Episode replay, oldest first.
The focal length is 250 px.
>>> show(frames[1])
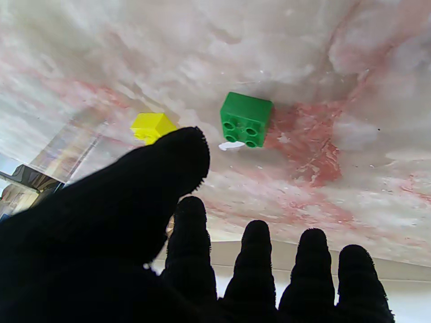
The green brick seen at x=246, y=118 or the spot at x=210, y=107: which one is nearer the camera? the green brick seen at x=246, y=118
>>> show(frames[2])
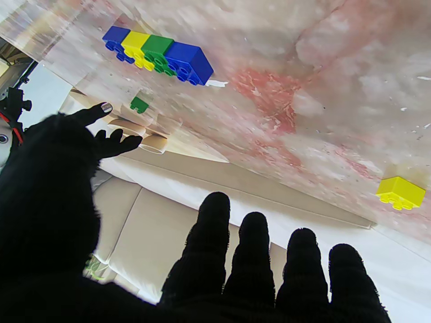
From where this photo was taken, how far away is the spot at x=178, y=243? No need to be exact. 60 cm
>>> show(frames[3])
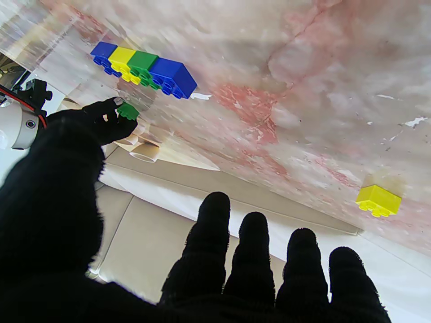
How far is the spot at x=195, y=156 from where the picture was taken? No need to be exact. 58 cm
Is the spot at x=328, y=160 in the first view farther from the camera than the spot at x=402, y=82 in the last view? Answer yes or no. yes
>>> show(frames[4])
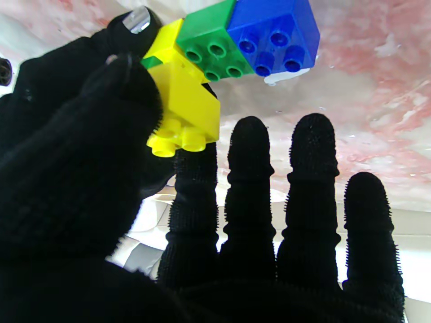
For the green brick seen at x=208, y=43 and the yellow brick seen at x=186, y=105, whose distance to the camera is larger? the green brick
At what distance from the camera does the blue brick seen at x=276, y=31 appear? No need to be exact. 10 cm
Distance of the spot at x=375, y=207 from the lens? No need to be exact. 11 cm
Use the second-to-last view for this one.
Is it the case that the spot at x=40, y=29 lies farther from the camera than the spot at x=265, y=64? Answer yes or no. yes
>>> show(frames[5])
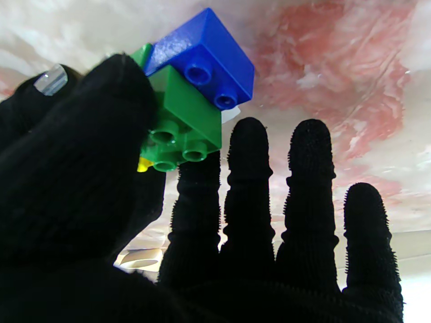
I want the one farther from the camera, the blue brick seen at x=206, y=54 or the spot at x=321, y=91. the spot at x=321, y=91
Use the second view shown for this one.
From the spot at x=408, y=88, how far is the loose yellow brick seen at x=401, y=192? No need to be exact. 14 cm
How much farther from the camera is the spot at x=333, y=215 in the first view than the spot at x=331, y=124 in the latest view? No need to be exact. 15 cm
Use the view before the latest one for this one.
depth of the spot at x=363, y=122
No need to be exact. 18 cm
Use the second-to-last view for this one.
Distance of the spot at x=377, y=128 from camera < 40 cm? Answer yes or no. yes
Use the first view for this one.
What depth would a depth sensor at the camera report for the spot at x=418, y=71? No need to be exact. 11 cm
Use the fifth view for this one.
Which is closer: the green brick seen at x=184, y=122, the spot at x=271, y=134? the green brick seen at x=184, y=122
